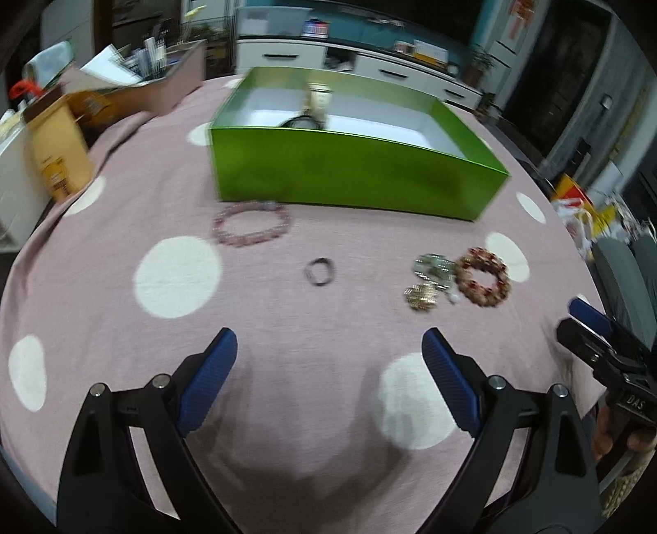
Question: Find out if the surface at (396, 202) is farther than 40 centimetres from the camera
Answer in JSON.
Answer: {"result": false}

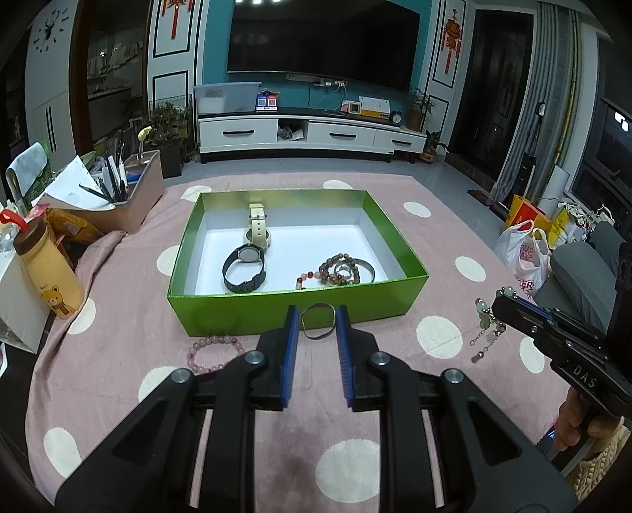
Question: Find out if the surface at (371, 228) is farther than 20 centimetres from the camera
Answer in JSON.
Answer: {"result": true}

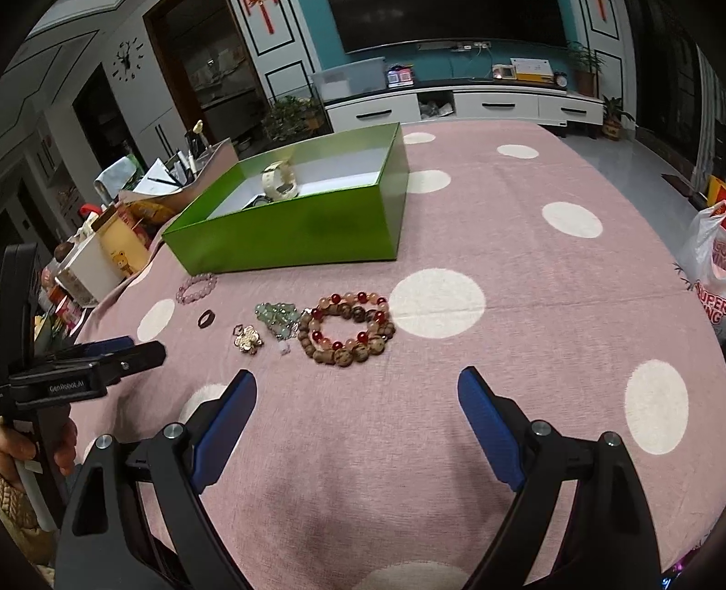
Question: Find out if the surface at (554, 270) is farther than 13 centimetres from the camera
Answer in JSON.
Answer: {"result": true}

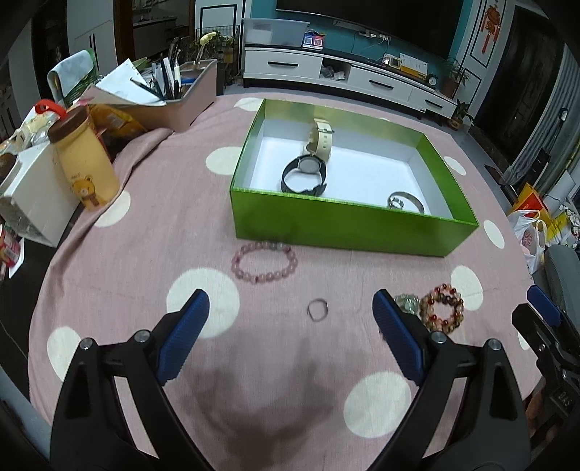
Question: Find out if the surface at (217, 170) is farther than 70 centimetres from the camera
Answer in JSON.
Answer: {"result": false}

